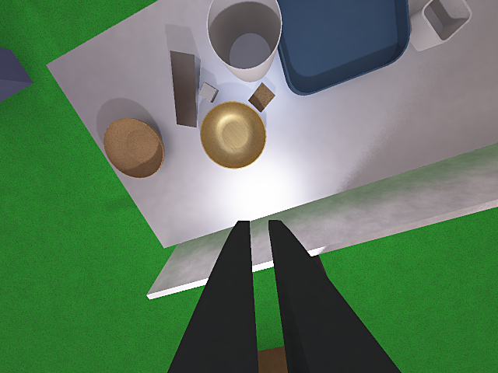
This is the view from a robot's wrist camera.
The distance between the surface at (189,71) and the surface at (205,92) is 59 mm.
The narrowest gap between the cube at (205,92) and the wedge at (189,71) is 9 mm.
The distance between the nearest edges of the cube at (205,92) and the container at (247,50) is 58 mm.
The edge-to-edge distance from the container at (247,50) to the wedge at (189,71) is 73 mm.
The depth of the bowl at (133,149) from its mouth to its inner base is 47 mm.
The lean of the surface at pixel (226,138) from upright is 90 degrees.
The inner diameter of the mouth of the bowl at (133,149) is 171 mm.
